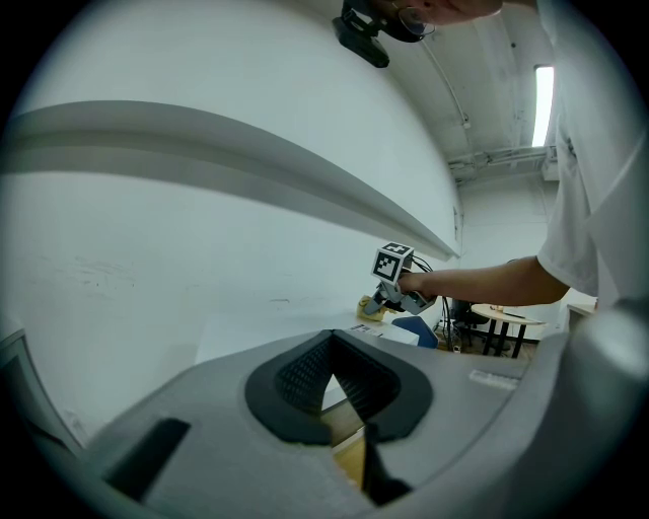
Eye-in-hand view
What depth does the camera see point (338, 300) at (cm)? The camera is 70.1 cm from point (338, 300).
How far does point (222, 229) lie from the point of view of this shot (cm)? I'd say 42.0 cm.
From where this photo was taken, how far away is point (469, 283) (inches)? Roughly 9.2 in.
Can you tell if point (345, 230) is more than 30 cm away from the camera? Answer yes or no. Yes.
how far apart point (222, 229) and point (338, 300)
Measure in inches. The distance is about 21.8 in.
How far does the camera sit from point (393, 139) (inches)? Close to 30.8 in.
